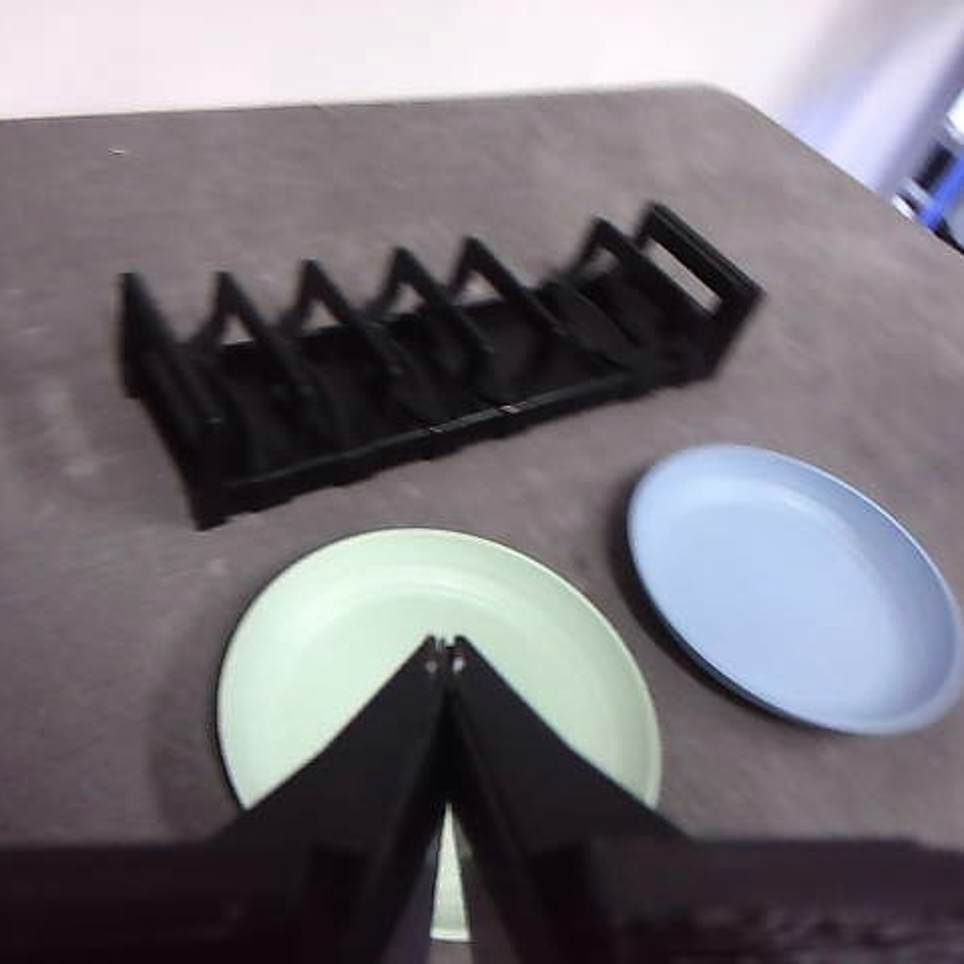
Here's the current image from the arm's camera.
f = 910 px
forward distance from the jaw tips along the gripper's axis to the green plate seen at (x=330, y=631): 27 cm.
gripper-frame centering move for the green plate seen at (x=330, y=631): 6 cm to the left, 15 cm down.
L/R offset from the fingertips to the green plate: 6 cm to the left.
